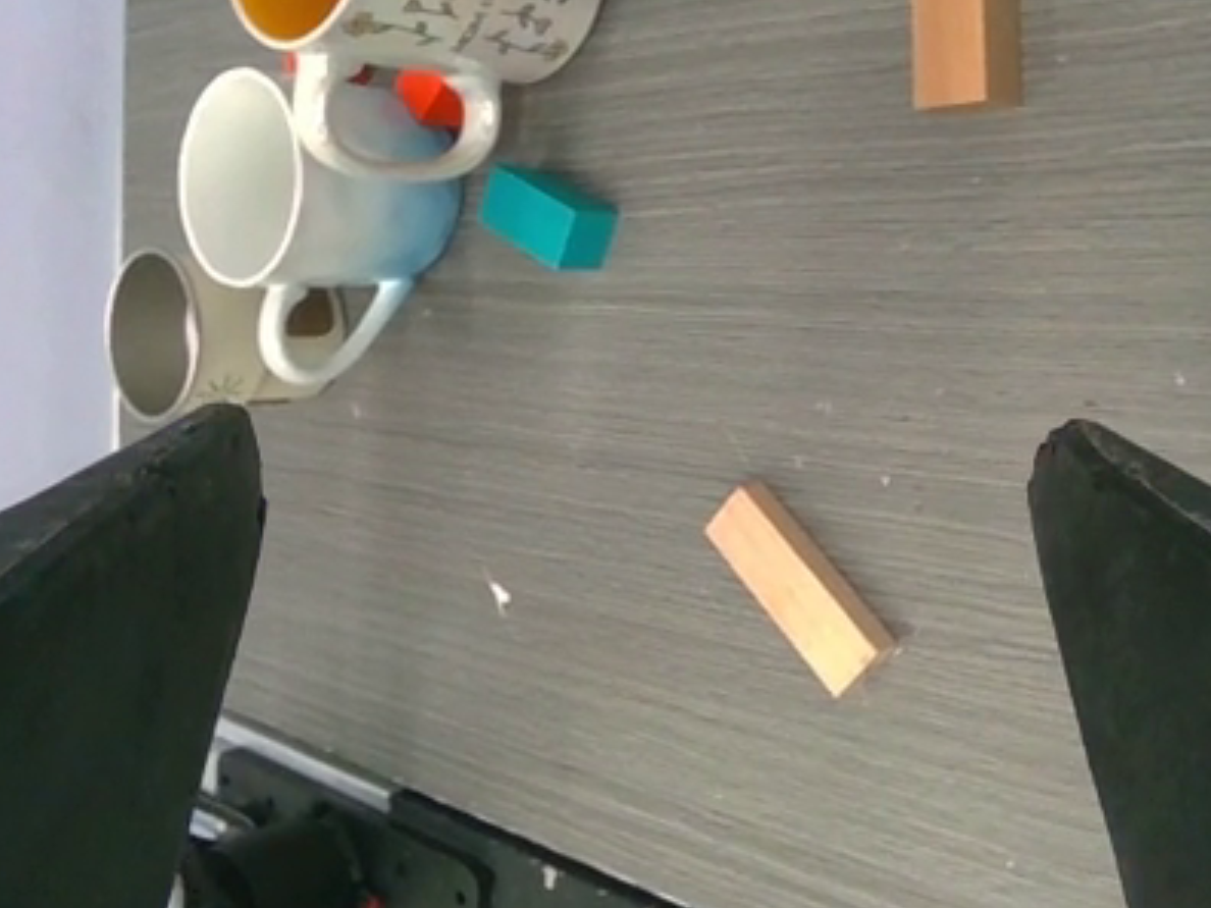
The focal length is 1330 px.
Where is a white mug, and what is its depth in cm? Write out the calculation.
Location: (292, 224)
Endpoints: (177, 173), (401, 298)
Apparent size = √((401 − 177)² + (298 − 173)²) = 257 px
Physical size ≈ 10.6 cm
Distance = focal length × physical size / apparent size = 1330 × 10.6 / 257 = 54.9 cm
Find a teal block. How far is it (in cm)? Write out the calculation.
Location: (536, 209)
Endpoints: (486, 183), (606, 250)
Apparent size = √((606 − 486)² + (250 − 183)²) = 137 px
Physical size ≈ 5.7 cm
Distance = focal length × physical size / apparent size = 1330 × 5.7 / 137 = 55.3 cm
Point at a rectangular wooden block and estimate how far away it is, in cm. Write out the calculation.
Location: (787, 576)
Endpoints: (728, 503), (866, 671)
Apparent size = √((866 − 728)² + (671 − 503)²) = 217 px
Physical size ≈ 7.3 cm
Distance = focal length × physical size / apparent size = 1330 × 7.3 / 217 = 44.7 cm
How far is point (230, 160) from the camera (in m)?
0.551
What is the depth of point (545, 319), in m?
0.541
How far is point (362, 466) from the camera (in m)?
0.619
